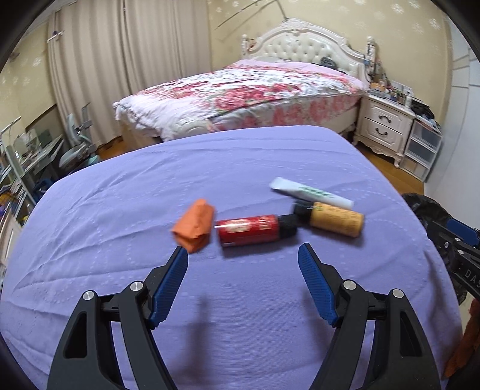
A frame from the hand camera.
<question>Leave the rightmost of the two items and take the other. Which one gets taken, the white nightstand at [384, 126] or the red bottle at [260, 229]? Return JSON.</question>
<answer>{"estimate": "the red bottle"}</answer>
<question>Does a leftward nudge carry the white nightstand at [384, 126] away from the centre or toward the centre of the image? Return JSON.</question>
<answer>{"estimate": "toward the centre"}</answer>
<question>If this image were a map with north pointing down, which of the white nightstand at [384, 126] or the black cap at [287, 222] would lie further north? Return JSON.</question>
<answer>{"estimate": "the black cap"}</answer>
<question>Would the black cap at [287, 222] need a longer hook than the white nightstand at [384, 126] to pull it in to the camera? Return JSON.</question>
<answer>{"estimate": "no"}</answer>
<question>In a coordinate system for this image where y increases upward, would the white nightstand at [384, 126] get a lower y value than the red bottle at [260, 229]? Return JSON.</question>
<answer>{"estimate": "no"}</answer>
